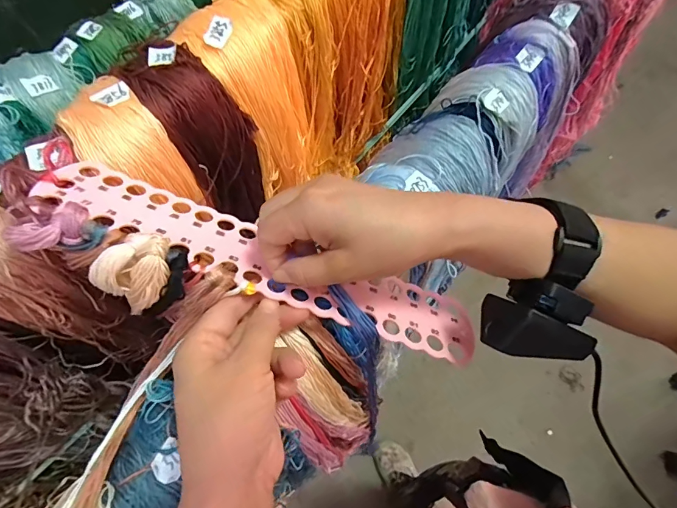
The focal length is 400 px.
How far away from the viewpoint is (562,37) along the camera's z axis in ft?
1.216

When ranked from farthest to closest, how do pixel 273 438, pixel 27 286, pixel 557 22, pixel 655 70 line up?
pixel 655 70, pixel 557 22, pixel 27 286, pixel 273 438

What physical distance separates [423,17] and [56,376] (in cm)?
50.4

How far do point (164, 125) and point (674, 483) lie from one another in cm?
147.9

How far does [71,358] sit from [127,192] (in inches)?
6.56

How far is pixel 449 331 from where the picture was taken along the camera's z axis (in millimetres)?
279

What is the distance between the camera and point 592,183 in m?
1.360

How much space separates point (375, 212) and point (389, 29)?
313 mm

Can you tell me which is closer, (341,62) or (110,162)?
(110,162)

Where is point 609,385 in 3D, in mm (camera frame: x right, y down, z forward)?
(772, 375, 1144)

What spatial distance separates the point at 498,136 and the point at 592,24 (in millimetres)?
150

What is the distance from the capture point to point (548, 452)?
1102 millimetres

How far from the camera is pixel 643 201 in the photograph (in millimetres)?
1325

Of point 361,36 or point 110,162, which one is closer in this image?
point 110,162

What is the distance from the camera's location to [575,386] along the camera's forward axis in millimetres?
1146

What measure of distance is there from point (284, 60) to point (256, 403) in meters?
0.276

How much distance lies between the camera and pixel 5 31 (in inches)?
27.96

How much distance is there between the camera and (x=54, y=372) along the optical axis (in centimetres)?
31.6

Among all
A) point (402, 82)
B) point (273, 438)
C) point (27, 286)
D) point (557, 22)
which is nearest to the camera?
point (273, 438)

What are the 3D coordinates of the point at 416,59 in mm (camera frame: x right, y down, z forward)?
(96, -241, 499)

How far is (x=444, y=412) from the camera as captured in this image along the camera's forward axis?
1.157 m

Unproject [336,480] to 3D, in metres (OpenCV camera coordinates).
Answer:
(-0.004, 0.628, 1.116)

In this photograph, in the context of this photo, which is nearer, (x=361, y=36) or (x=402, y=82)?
(x=361, y=36)
